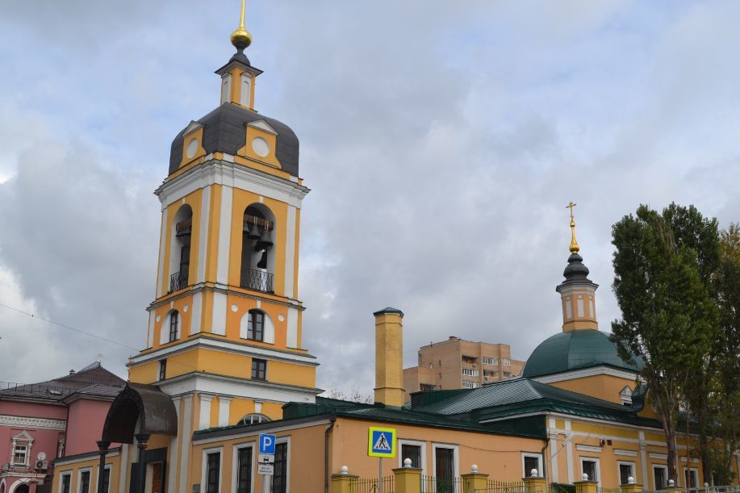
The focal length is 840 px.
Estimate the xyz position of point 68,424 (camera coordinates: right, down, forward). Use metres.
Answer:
(-18.63, 11.00, 53.23)

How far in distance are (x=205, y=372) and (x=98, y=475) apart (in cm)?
695

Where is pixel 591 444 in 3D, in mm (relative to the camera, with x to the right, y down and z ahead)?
(9307, 8326, 34896)

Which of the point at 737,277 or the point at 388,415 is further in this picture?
the point at 737,277

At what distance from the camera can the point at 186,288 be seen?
36.5 metres

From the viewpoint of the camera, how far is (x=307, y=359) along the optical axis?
37.9 meters

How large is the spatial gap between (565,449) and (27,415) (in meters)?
35.5

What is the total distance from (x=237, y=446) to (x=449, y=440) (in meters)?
7.52

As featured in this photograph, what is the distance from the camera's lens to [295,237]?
128 feet

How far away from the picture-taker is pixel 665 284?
3383 cm

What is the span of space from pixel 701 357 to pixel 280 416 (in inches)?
691

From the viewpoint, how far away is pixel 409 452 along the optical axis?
91.4ft

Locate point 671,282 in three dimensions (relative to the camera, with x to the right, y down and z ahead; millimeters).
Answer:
(12364, 1485, 33938)

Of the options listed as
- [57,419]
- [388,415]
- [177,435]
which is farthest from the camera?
[57,419]

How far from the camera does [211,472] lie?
31.3m

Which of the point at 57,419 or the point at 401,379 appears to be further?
the point at 57,419

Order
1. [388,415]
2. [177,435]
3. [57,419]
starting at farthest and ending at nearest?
[57,419] → [177,435] → [388,415]

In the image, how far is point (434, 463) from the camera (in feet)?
92.7

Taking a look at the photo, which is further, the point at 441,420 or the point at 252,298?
the point at 252,298

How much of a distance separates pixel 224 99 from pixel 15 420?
85.3 feet

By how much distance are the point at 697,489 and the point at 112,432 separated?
24077mm

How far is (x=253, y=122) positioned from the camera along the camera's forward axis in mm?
39338

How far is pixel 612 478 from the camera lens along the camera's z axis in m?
35.6
